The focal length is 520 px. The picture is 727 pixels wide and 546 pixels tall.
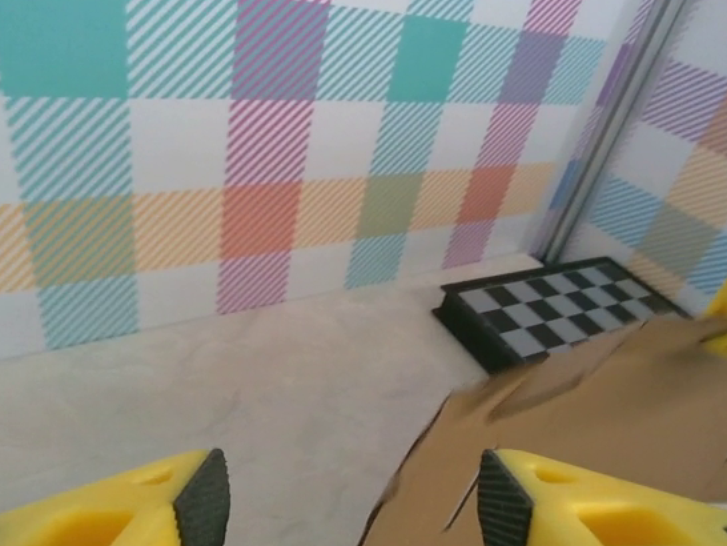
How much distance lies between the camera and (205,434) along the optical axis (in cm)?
46.8

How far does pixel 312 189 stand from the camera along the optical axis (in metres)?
0.58

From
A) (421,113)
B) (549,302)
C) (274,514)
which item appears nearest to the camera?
(274,514)

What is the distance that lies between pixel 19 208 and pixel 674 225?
0.82 metres

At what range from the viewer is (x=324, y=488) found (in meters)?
0.45

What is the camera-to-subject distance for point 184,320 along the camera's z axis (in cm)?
58.1

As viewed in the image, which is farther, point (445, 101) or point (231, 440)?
point (445, 101)

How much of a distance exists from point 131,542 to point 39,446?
17.80 inches

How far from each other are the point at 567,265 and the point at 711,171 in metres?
0.22

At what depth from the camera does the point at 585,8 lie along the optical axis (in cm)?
65.5

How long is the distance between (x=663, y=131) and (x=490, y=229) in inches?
11.03

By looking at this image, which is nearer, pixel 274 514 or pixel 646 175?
pixel 274 514

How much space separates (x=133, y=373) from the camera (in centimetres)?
50.7

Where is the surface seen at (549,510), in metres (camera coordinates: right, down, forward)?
(0.024, 0.031, 0.067)

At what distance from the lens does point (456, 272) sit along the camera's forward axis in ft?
2.62

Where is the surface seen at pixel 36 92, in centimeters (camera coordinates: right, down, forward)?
(-24.5, -13.5, 38.2)

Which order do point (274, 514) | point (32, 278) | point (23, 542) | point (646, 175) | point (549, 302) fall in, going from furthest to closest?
point (646, 175), point (549, 302), point (32, 278), point (274, 514), point (23, 542)

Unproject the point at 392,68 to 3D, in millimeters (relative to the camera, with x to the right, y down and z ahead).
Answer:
(30, -213, 547)

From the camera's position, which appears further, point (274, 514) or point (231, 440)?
point (231, 440)

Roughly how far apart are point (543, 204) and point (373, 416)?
1.651 ft

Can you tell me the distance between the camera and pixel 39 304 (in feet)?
1.56

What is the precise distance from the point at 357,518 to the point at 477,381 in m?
0.24

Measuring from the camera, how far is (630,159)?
0.81 metres
